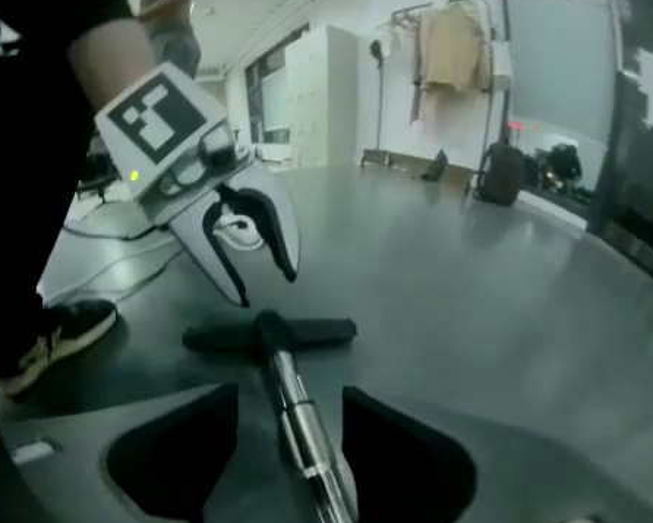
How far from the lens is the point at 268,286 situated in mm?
470

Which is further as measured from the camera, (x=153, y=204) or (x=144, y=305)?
(x=144, y=305)

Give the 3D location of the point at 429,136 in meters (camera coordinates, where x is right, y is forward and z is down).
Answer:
(0.938, 1.802, -1.095)

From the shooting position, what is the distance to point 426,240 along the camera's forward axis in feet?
2.363

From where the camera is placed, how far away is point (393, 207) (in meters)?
1.002

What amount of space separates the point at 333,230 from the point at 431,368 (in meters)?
0.514

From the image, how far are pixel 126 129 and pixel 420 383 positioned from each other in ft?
1.442

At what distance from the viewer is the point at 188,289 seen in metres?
0.444

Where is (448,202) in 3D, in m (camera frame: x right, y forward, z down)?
(0.683, 1.176, -0.325)

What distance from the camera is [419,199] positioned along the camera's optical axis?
3.791 ft

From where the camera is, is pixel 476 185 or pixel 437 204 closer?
pixel 437 204

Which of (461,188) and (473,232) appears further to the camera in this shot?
(461,188)

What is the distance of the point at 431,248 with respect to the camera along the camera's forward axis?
0.676 metres

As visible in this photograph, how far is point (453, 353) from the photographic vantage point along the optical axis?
35.3 cm

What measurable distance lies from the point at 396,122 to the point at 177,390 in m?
2.524

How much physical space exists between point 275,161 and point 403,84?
292.3 cm

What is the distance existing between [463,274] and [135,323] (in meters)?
0.795

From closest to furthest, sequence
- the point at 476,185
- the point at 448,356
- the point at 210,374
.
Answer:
the point at 210,374 → the point at 448,356 → the point at 476,185

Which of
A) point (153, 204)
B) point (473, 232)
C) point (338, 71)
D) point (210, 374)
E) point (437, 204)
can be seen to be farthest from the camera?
point (338, 71)

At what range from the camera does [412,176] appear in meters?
1.771

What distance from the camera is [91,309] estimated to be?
0.289 m

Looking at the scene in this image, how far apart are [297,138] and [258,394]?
10.136ft

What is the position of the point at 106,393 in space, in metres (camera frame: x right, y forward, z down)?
(-0.344, 0.210, 0.212)
